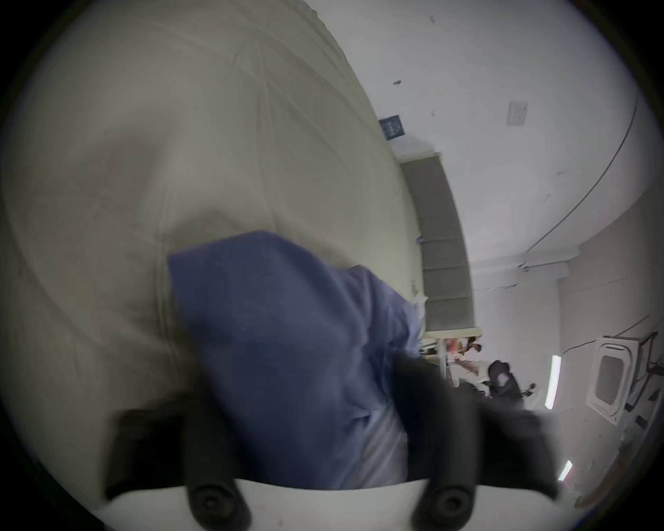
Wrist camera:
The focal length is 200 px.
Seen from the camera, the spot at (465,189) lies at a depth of 1.5 metres.
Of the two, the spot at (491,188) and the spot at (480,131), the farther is the spot at (491,188).
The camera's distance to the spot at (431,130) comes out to 1.0 metres.
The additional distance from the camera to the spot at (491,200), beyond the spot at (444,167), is 0.3 metres.
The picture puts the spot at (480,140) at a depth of 0.9 metres.
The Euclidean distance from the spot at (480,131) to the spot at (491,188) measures 0.8 metres.
